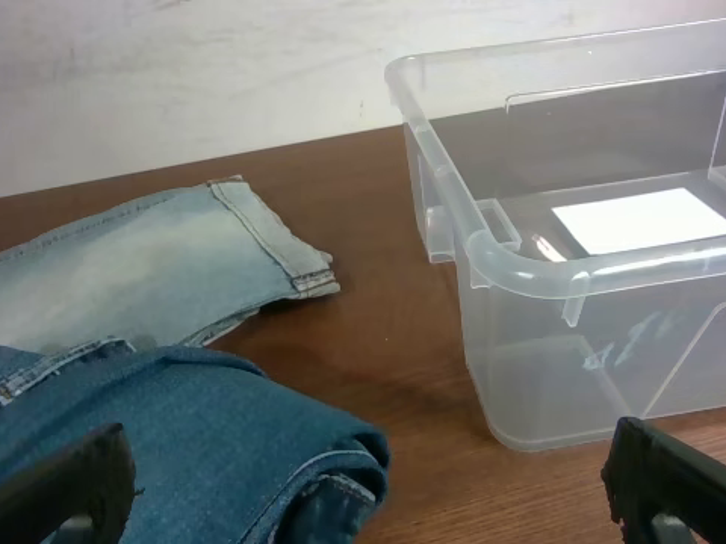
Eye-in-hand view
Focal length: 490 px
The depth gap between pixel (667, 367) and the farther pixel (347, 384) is eight centimetres.
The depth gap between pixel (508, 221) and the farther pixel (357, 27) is thirteen centimetres.
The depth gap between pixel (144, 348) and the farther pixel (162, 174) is twenty-eight centimetres.
